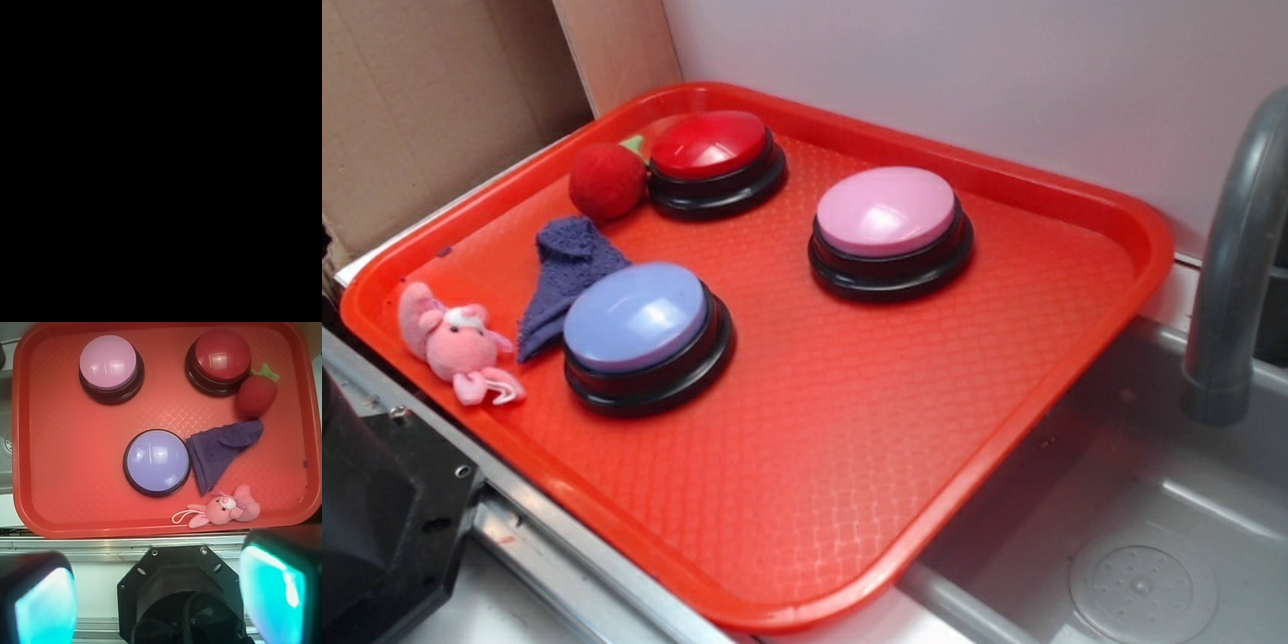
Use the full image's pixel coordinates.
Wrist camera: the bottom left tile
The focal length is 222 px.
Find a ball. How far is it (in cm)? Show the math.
Pixel: (255, 396)
Opposite edges: (239, 389), (271, 405)
Size in pixels = √((271 - 239)² + (405 - 389)²) = 36 px
Physical size ≈ 4.4 cm
Distance = focal length · physical size / size in pixels = 222 · 4.4 / 36 = 27.1 cm
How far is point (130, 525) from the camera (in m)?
0.282
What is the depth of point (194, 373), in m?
0.281
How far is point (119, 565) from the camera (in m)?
0.288
